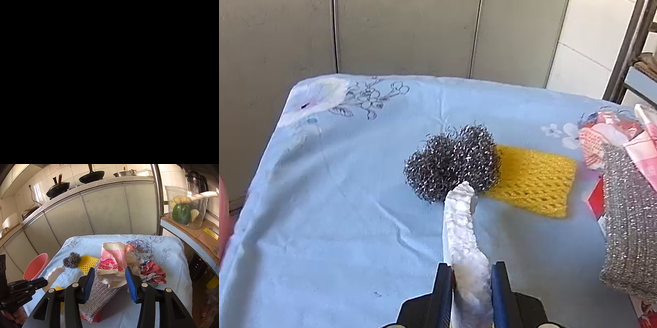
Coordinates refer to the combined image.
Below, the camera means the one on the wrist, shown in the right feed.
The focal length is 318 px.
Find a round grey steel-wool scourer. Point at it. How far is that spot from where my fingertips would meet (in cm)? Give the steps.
Where the fingertips would meet: pixel (472, 275), depth ≈ 13.1 cm
Round grey steel-wool scourer: pixel (452, 168), depth ≈ 21.8 cm
Ahead = object depth − fingertip depth = 21.8 − 13.1 = 8.7 cm
Right of the fingertips ≈ -1.4 cm
Down from the fingertips ≈ -5.2 cm
Distance = √(ahead² + right² + down²) = √(8.7² + (-1.4)² + (-5.2)²) = 10.2 cm
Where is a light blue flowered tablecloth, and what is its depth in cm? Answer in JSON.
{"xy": [331, 215], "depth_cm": 21.5}
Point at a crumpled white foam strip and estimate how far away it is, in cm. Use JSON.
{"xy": [466, 256], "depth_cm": 13.3}
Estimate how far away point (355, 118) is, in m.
0.287
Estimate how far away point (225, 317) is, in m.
0.138
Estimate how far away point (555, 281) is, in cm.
20.5
